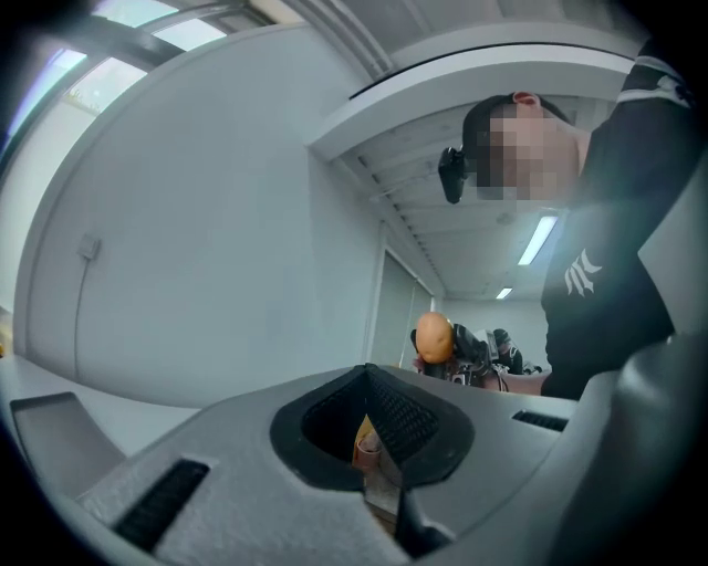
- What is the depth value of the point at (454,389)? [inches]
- 2.8 inches
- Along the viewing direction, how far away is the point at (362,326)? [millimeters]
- 1655 millimeters
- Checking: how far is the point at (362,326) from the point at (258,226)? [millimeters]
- 1276 millimeters
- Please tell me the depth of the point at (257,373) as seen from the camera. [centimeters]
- 79.2 centimeters
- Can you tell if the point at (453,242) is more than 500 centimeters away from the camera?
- no
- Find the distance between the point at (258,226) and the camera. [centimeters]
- 83.5 centimeters
